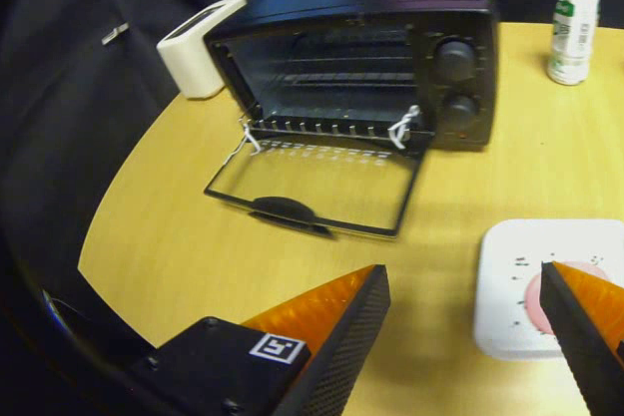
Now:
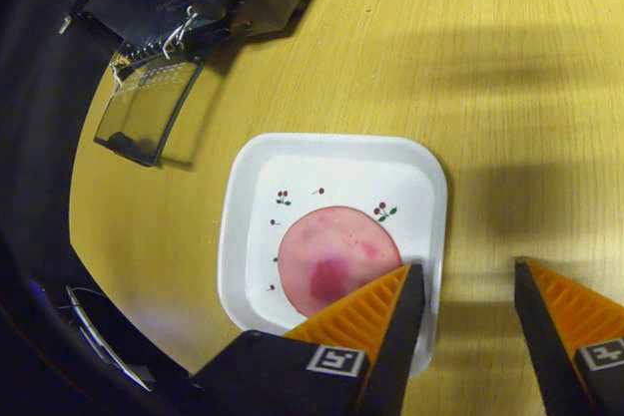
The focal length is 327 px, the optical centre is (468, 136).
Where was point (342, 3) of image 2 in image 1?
[518, 132]
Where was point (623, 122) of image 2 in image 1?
out of view
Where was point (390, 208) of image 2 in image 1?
[601, 263]
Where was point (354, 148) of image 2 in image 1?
[575, 230]
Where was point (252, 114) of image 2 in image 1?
[467, 206]
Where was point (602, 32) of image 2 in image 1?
out of view
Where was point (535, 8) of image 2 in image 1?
out of view
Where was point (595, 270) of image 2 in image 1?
out of view
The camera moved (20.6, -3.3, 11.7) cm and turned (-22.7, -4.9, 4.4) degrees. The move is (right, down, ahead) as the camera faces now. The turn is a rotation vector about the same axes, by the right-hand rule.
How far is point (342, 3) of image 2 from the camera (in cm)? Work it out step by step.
Same point in image 1: (518, 132)
Lens distortion: too large to triangulate
Depth by eye ≈ 25.8 cm
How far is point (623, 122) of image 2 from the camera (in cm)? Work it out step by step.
Same point in image 1: out of view, so can't triangulate
Depth by eye ≈ 18.4 cm
